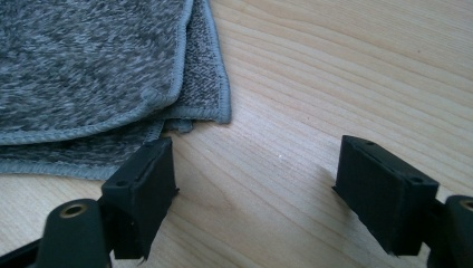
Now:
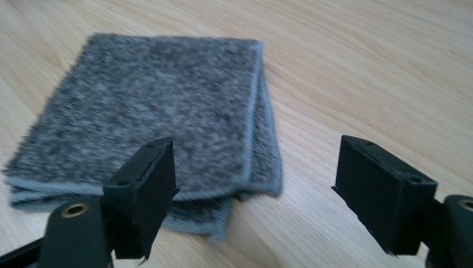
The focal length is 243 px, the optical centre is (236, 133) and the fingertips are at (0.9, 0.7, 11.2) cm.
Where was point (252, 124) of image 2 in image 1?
[187, 40]
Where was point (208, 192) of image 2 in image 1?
[117, 118]
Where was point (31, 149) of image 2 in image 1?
out of view
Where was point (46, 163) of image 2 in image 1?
out of view
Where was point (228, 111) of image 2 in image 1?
[155, 28]
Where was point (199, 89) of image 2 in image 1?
[121, 13]
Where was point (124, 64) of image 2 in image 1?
out of view
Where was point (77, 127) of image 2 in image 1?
out of view
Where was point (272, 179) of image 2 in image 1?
[217, 102]
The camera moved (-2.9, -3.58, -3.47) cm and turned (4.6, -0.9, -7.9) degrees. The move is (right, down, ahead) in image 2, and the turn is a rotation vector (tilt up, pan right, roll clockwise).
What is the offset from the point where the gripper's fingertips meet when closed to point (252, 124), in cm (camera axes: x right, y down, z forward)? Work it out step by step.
Same point in image 1: (187, 40)
Lens distortion: small
Corrected for the turn = (187, 40) rotated by (-4.6, 0.9, 7.9) degrees = (204, 57)
Shift in y = 57 - 124 = -67 px
Pixels from centre = 57 - 133 = -76 px
Depth = (focal length · move down - pixels from centre · move ahead) / shift = (243 · (-3.58) - (-76) · (-3.47)) / (-67) = (-869.94 - 263.72) / (-67) = -1133.66 / (-67) = 16.9 cm
Right of the camera = (x - centre x) · depth / focal length = (252 - 236) · 16.9 / 243 = 1.1 cm
Down from the camera = (y - centre y) · depth / focal length = (124 - 133) · 16.9 / 243 = -0.6 cm
Offset = (right, down, depth) - fingertips = (1.1, -0.6, 16.9) - (0.9, 0.7, 11.2) = (0.2, -1.3, 5.7) cm
Is that point where the fingertips would close? no
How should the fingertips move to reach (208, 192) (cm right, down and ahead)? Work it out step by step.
Same point in image 1: (117, 118)
Lens distortion: small
Corrected for the turn = (117, 118) rotated by (-4.6, 0.9, 7.9) degrees = (124, 122)
Shift in x = 124 - 208 = -84 px
Pixels from centre = 124 - 236 = -112 px
Depth = (focal length · move right - pixels from centre · move ahead) / shift = (243 · (-2.9) - (-112) · (-3.47)) / (-84) = (-704.7 - 388.64) / (-84) = -1093.34 / (-84) = 13.0 cm
Right of the camera = (x - centre x) · depth / focal length = (208 - 236) · 13.0 / 243 = -1.5 cm
Down from the camera = (y - centre y) · depth / focal length = (192 - 133) · 13.0 / 243 = 3.2 cm
Offset = (right, down, depth) - fingertips = (-1.5, 3.2, 13.0) - (0.9, 0.7, 11.2) = (-2.4, 2.5, 1.8) cm
Is that point where the fingertips would close? no
